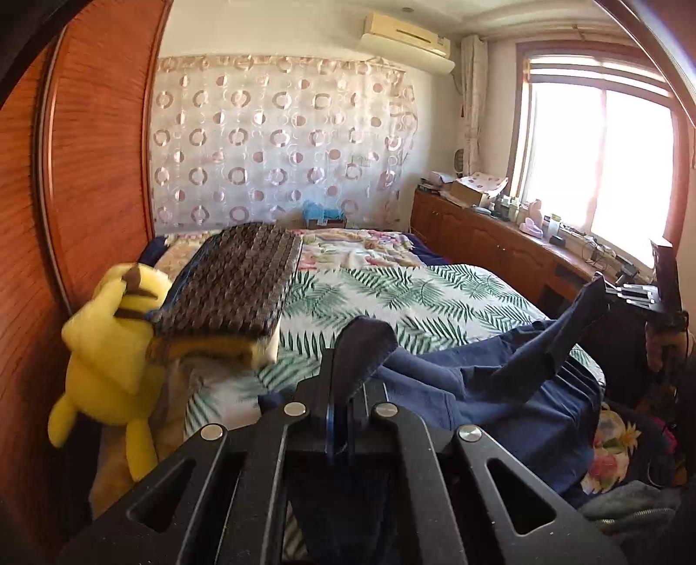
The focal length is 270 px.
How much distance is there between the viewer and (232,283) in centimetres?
33.8

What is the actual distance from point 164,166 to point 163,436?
6.289ft

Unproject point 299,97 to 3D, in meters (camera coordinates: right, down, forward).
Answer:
(-0.304, -1.444, 1.583)

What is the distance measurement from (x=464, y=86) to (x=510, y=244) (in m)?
1.52

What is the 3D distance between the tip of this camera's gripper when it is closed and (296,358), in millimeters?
199

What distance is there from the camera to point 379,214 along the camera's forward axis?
2.25 metres

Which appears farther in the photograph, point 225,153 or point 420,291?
point 225,153

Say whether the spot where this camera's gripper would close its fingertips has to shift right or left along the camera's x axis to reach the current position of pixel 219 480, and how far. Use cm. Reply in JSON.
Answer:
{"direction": "left", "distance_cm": 2.9}

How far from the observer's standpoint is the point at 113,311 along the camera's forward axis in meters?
0.35

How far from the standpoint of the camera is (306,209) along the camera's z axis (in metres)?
2.04

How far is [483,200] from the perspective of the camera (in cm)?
167.7

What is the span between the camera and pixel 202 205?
1.77 metres

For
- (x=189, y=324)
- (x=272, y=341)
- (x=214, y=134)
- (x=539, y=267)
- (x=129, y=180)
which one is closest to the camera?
(x=189, y=324)

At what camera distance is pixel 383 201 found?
2201mm

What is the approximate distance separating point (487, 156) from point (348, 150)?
3.878 feet

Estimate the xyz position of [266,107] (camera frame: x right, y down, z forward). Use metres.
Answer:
(-0.540, -1.348, 1.551)

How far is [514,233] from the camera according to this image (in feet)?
4.54

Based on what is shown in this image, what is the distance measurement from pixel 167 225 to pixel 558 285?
2655 millimetres

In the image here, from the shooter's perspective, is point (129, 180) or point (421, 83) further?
point (421, 83)

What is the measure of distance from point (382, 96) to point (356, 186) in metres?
0.82

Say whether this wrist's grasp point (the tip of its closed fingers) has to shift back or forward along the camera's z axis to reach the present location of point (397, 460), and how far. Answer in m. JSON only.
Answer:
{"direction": "back", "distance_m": 0.074}

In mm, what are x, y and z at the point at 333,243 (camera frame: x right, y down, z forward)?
(-35, -257, 1362)

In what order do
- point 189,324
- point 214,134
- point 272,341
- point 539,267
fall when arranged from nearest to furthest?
point 189,324 → point 272,341 → point 539,267 → point 214,134

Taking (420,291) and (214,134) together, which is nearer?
(420,291)

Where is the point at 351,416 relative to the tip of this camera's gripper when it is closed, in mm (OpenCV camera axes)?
(3, 3, -53)

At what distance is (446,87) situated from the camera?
70.08 inches

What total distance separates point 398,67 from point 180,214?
2135 millimetres
